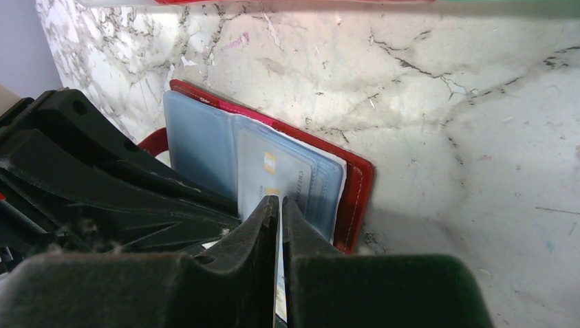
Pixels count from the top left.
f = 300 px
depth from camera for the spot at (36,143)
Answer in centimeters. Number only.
13
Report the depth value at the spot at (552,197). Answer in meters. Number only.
0.08
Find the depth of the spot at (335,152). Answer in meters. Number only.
0.13
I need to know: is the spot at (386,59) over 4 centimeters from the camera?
Yes.
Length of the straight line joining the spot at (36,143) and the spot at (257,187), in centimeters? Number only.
11
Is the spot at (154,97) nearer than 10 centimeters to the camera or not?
No.
